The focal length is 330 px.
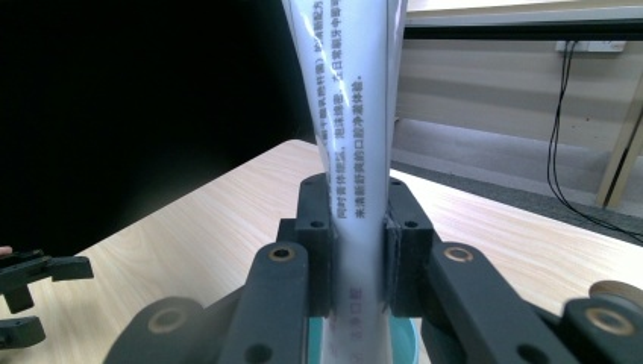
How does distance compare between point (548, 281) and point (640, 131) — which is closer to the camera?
point (548, 281)

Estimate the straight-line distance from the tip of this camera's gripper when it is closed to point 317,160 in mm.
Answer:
475

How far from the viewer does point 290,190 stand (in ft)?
1.697

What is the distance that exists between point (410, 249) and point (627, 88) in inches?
52.86

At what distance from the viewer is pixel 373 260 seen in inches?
3.38

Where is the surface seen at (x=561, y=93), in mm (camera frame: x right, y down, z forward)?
(819, -304, 1106)

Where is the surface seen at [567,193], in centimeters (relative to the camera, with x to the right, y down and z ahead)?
(96.4, 4.1, 126.9)

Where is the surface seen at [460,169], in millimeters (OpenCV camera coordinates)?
(668, -65, 1565)

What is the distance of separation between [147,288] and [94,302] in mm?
63

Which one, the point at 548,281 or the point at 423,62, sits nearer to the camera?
the point at 548,281

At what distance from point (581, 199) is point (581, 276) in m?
1.202

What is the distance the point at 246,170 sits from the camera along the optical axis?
0.596m

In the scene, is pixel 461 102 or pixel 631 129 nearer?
pixel 631 129

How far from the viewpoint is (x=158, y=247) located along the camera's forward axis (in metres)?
0.452

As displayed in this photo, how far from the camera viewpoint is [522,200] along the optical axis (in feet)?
4.380

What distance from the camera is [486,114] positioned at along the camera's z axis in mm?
1326

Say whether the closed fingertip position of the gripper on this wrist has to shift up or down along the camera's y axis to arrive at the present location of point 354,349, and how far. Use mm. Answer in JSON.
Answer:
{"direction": "down", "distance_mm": 38}

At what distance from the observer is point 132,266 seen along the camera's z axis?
42.9cm

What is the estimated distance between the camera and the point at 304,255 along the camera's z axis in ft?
0.234

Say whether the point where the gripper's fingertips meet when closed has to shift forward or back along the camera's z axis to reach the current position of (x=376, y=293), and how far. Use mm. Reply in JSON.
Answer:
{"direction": "back", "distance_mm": 24}

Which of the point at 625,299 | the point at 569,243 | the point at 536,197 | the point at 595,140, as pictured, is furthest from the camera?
the point at 536,197

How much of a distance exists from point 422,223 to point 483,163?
61.38 inches

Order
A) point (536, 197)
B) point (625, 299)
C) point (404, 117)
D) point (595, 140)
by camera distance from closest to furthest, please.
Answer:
point (625, 299) < point (595, 140) < point (536, 197) < point (404, 117)

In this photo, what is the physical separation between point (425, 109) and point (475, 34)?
62.3 centimetres

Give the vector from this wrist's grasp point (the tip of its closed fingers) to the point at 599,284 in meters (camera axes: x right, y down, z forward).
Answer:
(0.247, 0.085, 0.186)

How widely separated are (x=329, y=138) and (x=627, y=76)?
52.71 inches

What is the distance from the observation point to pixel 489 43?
1.190 metres
